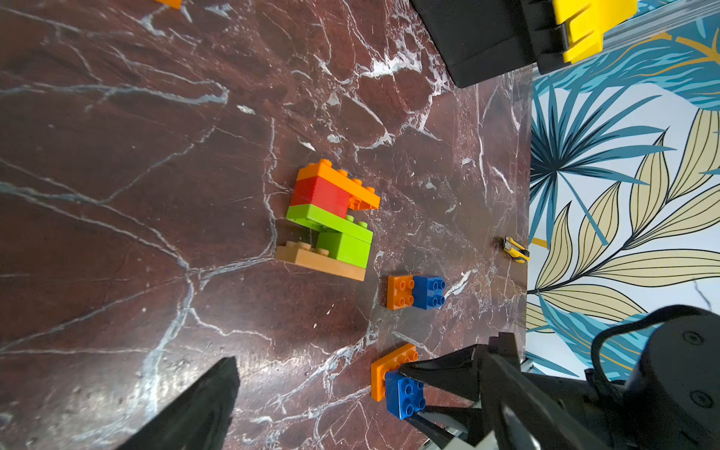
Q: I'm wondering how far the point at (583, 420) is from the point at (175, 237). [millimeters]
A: roughly 278 millimeters
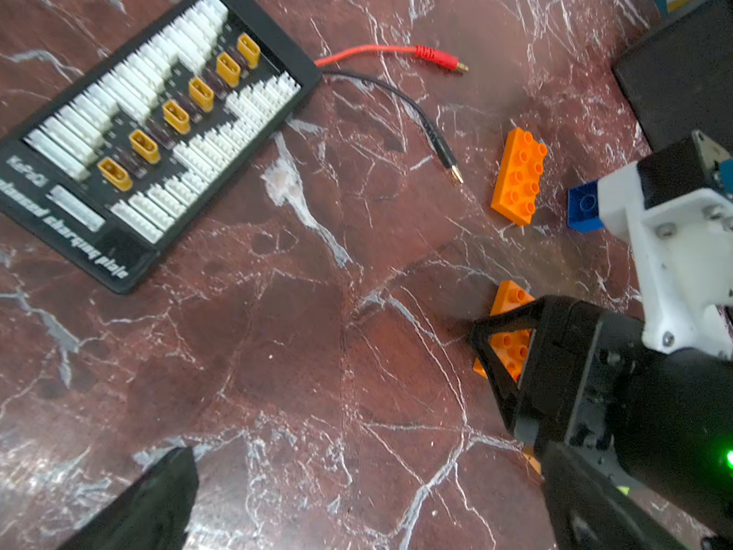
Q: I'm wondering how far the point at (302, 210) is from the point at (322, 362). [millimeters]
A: roughly 79 millimeters
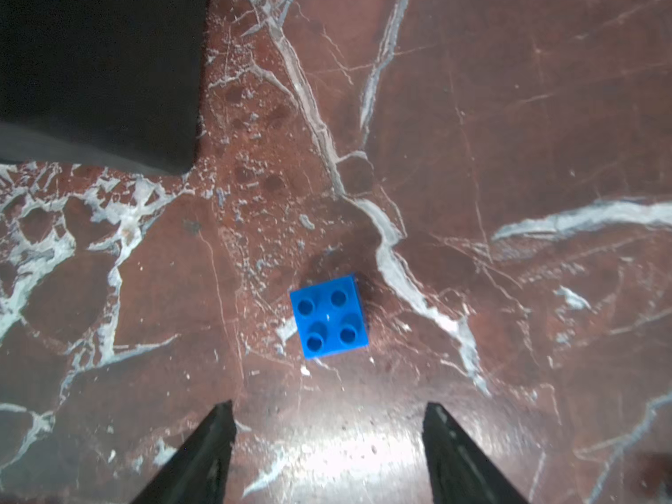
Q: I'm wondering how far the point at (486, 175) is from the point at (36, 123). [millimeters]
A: roughly 176 millimeters
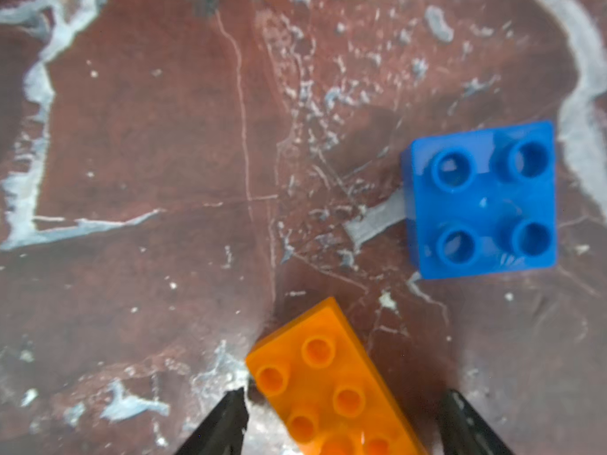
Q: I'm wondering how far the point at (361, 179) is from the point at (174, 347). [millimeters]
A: roughly 85 millimeters
